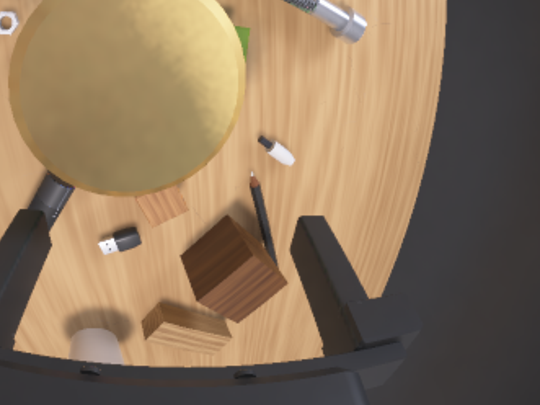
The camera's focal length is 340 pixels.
> Tell me the distance from the camera to the spot at pixel <330, 57>. I need it in m. Roughly is fine. Leave out the unit.
0.24
> Looking at this photo, what's the depth of the USB stick at <121, 240>, in m? Roughly is fine. Leave out the unit.
0.23
> From where the camera sits, does the plug at <276, 151> lie nearer than the can at <126, 80>? Return a boolean.
false
